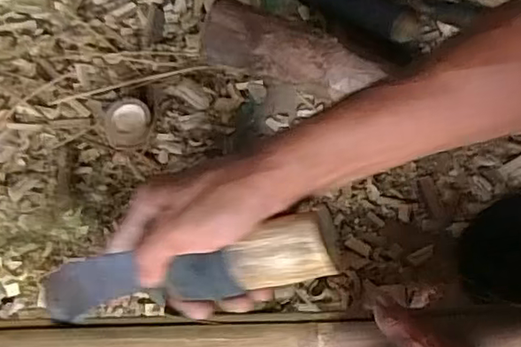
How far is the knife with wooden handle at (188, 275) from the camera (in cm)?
39.4
